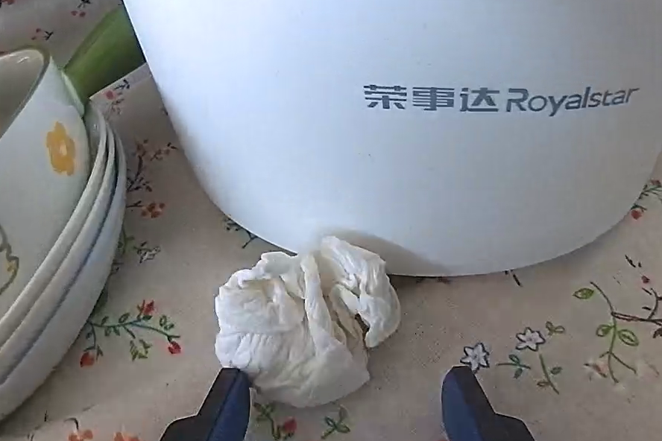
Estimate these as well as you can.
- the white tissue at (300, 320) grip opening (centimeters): 5.0
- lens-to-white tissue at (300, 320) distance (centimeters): 11.2
